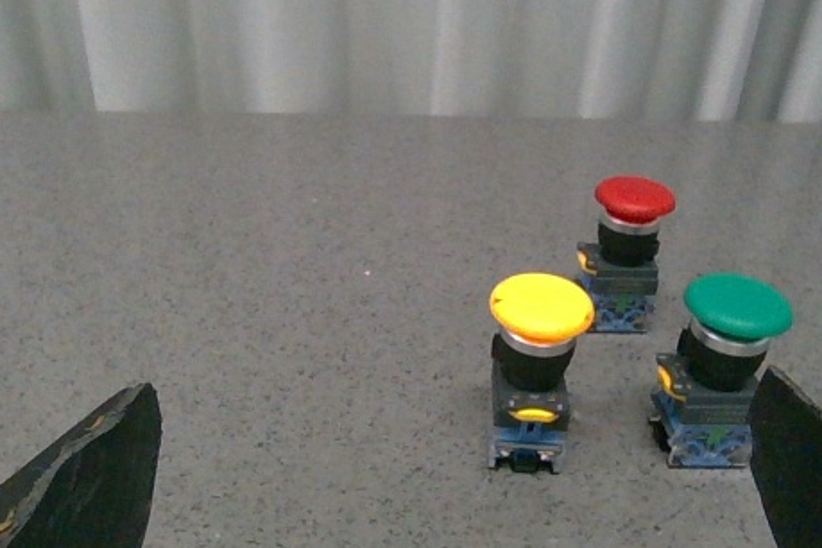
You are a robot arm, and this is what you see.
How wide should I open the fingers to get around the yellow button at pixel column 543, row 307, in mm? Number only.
38
